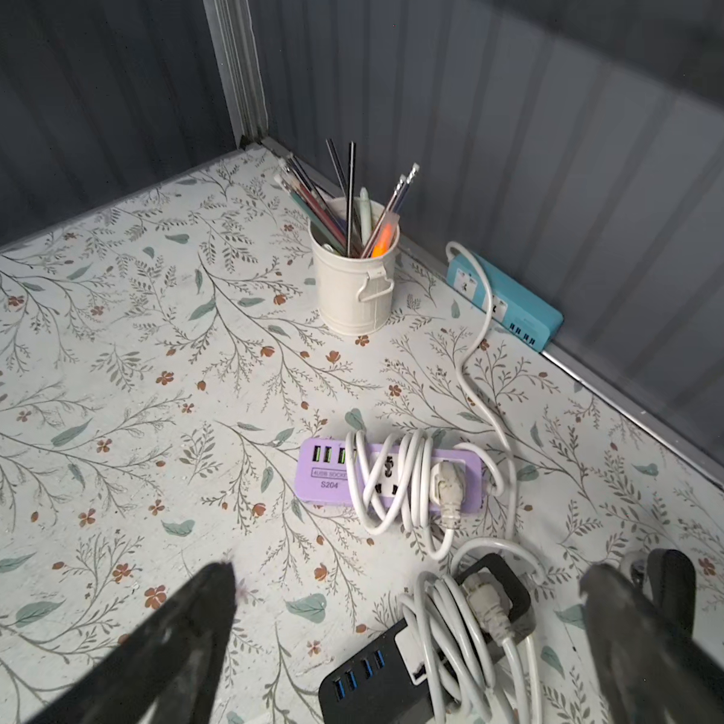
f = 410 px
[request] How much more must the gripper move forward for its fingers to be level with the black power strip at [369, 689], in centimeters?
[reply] 8.5 centimeters.
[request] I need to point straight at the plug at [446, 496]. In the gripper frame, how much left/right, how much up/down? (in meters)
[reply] 0.022 meters right and 0.141 meters down.
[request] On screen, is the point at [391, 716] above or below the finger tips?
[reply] Below.
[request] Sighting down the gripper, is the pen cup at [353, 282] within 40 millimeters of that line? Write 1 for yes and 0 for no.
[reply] 0
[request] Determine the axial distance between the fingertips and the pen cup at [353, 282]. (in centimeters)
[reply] 33.4 centimeters.
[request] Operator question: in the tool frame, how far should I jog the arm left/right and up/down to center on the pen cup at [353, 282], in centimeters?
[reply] 6.4 centimeters left and 3.4 centimeters down.
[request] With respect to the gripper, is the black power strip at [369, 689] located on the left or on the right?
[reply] Left.
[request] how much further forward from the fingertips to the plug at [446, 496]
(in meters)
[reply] 0.171 meters.
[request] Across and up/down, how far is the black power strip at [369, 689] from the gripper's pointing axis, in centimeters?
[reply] 3.1 centimeters left and 21.5 centimeters down.
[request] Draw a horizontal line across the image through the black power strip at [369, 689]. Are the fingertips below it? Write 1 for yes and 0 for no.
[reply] 0.
